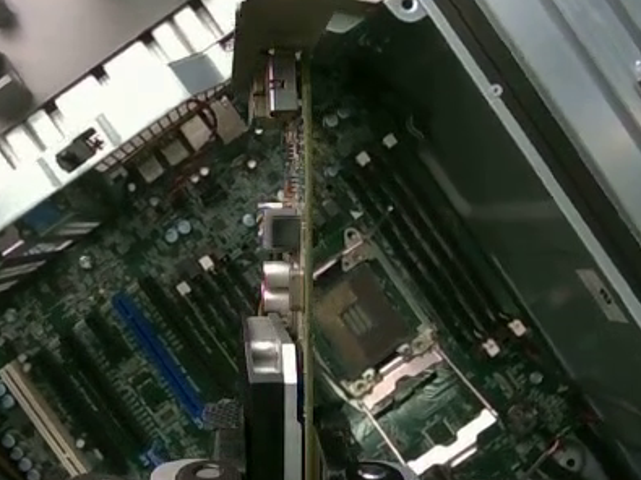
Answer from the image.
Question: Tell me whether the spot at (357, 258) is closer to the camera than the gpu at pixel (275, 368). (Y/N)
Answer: N

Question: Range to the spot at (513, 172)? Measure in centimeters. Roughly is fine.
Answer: Maybe 30 centimeters.

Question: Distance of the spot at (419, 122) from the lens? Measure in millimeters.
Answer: 386 millimeters from the camera.

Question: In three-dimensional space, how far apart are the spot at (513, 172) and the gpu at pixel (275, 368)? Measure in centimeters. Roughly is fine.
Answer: Straight line: 20 centimeters.

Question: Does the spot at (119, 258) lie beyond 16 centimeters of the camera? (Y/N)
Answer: Y

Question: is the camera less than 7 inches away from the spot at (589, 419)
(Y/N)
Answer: N

